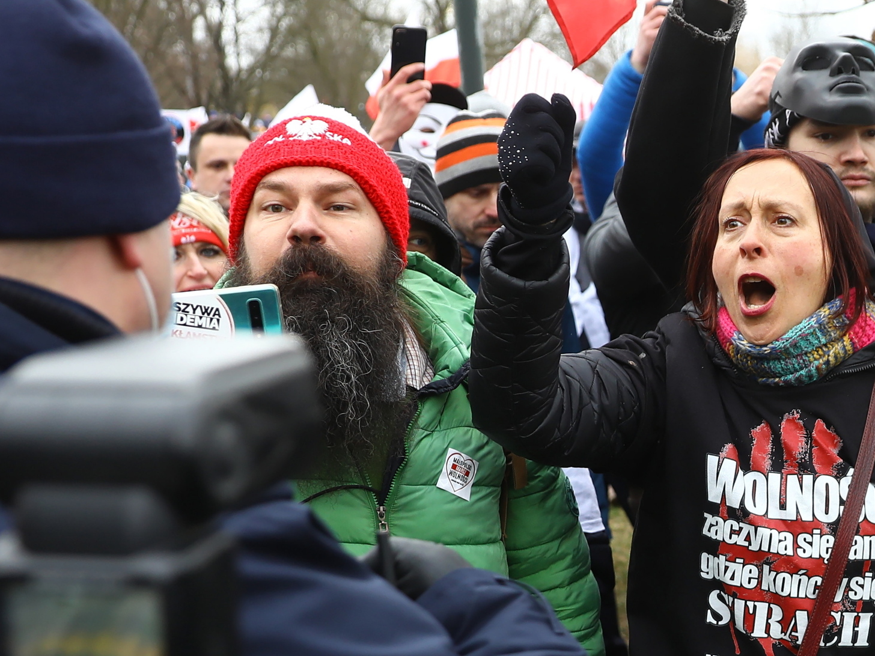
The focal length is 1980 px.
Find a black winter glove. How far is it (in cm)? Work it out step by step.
Pixel: (536, 161)
Edge pixels: (530, 230), (542, 98)
Span in the image = sqrt((542 - 530)**2 + (230 - 98)**2) = 133 px
True span ~ 14.1 cm
Depth = focal length * true span / span in the image = 1980 * 14.1 / 133 = 209.9 cm
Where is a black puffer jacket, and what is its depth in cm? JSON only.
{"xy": [749, 516], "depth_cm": 221.3}
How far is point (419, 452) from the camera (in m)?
2.302
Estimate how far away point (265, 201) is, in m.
2.469
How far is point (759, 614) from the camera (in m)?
2.207
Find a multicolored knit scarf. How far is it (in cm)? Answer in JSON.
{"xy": [803, 343], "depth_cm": 223.3}
